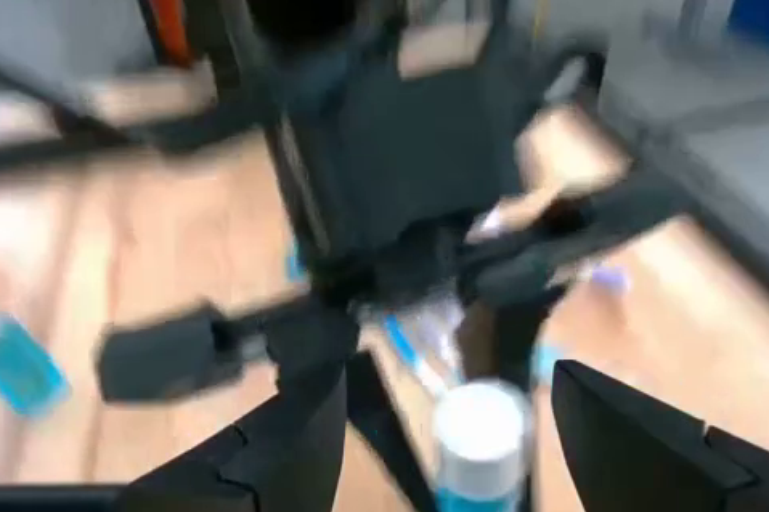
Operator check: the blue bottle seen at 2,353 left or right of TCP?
left
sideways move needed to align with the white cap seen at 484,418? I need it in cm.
right: 1.0 cm
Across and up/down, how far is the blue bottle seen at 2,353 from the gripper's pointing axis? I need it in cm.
left: 25.8 cm, down: 9.3 cm
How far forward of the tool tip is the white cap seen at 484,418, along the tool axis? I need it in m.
~0.011 m
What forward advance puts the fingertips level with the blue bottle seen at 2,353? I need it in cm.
~18.9 cm
